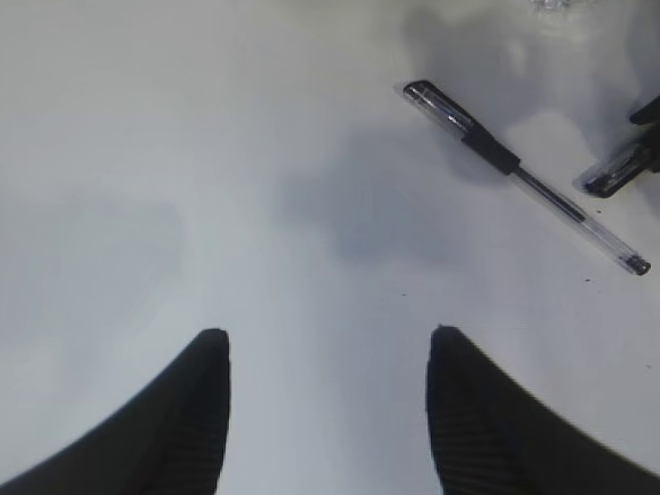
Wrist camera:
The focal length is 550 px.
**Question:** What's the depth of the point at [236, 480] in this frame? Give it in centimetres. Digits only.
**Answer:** 25.6

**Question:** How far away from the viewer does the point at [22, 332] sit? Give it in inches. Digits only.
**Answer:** 9.9

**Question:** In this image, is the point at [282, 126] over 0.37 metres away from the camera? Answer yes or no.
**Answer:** no

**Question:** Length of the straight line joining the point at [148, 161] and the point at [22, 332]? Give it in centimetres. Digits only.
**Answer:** 9.5

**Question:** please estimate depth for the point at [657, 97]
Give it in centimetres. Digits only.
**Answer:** 29.4

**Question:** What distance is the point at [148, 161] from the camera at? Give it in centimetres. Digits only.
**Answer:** 26.4

